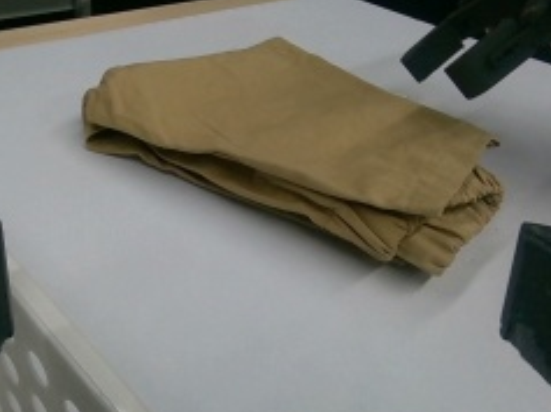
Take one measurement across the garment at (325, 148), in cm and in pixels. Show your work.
Real size: about 24.0 cm
Opposite edges: (115, 67), (494, 213)
Size in pixels = sqrt((494 - 115)^2 + (213 - 67)^2) = 406 px
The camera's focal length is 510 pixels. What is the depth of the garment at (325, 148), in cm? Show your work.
Distance from the camera = focal length * real size / size in pixels = 510 * 24.0 / 406 = 30.1 cm
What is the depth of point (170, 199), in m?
0.28
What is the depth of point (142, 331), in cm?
21.0
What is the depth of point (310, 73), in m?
0.38
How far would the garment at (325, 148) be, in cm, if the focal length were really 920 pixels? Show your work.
Distance from the camera = focal length * real size / size in pixels = 920 * 24.0 / 406 = 54.4 cm
